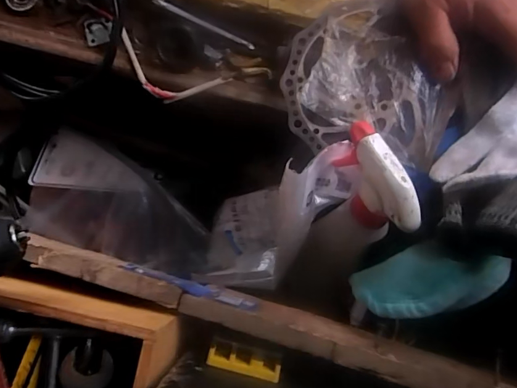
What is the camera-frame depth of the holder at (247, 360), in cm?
28.6
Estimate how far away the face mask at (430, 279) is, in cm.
28.9
